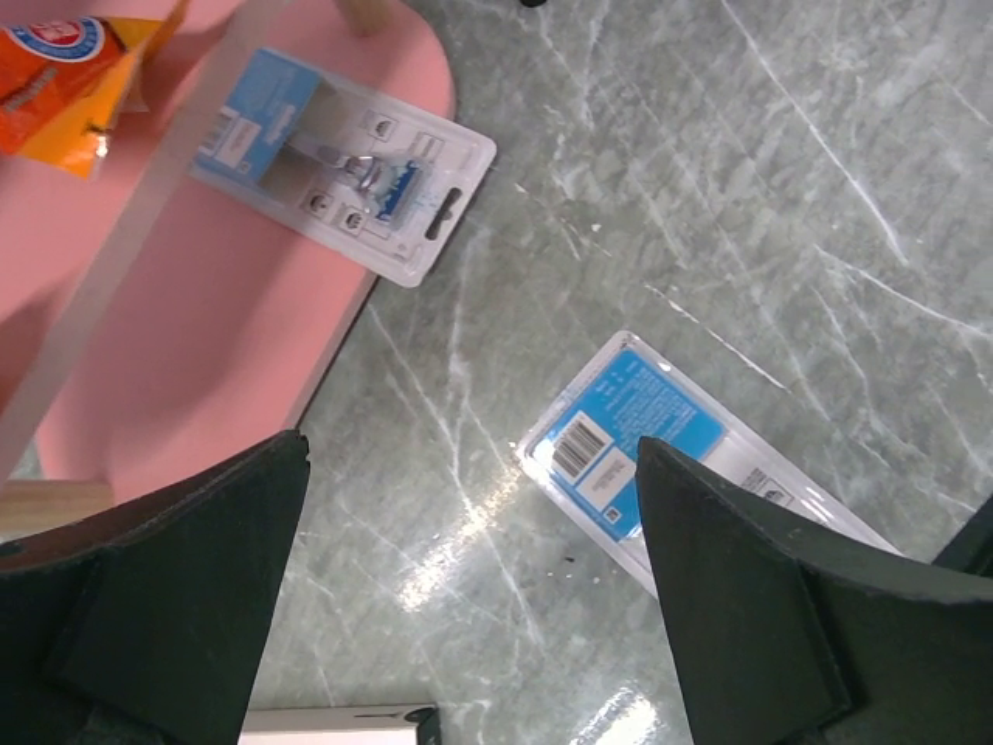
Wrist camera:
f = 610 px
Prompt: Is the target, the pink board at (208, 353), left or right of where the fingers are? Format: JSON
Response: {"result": "left"}

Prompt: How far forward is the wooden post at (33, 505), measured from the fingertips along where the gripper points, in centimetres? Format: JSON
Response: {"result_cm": 6.8}

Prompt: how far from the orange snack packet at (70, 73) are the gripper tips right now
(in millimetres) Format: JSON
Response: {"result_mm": 170}

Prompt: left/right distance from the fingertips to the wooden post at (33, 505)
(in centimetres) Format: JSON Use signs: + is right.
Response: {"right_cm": -24.3}

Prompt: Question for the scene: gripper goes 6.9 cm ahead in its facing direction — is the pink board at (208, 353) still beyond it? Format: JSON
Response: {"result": true}

